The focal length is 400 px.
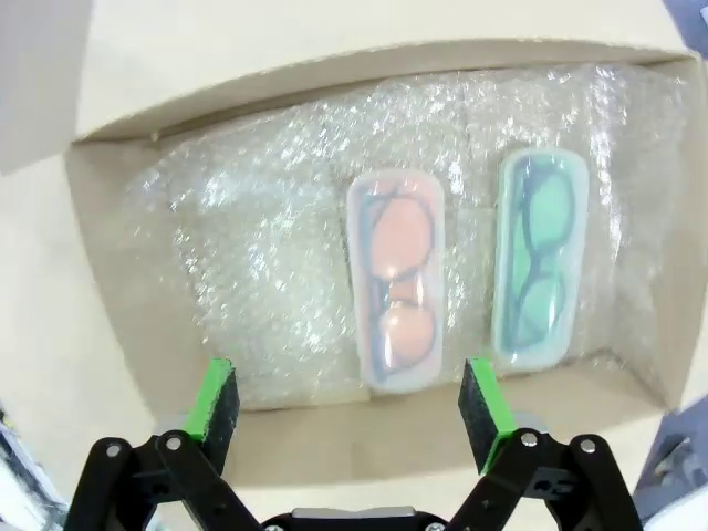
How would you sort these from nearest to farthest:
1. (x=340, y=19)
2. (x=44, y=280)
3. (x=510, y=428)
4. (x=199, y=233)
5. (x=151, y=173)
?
(x=510, y=428), (x=340, y=19), (x=44, y=280), (x=151, y=173), (x=199, y=233)

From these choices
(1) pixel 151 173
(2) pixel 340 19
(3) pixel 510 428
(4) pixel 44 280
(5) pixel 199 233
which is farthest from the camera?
(5) pixel 199 233

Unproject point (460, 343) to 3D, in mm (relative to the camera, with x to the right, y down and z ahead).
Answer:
(83, 55, 304)

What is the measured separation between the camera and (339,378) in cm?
31.9

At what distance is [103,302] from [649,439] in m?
0.390

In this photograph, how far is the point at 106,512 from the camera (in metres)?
0.065

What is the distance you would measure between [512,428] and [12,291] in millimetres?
260

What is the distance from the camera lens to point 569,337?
274 mm

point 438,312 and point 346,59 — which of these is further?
point 438,312

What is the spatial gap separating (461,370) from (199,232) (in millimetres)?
229

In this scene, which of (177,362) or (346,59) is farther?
(177,362)

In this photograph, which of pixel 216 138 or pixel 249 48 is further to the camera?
pixel 216 138

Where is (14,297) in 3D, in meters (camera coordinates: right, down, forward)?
(-0.202, 0.014, 0.177)

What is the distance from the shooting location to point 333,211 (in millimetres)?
272

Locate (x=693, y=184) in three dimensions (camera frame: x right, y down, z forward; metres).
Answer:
(0.207, -0.055, 0.178)

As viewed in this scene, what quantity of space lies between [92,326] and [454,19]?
24.6cm

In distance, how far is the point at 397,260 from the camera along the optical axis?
0.905ft

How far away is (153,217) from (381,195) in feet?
0.503

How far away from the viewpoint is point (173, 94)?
0.163m

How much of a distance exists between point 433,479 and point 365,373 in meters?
0.098

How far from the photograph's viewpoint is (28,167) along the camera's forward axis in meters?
0.159

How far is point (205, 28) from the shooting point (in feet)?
0.525

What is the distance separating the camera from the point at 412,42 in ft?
0.509
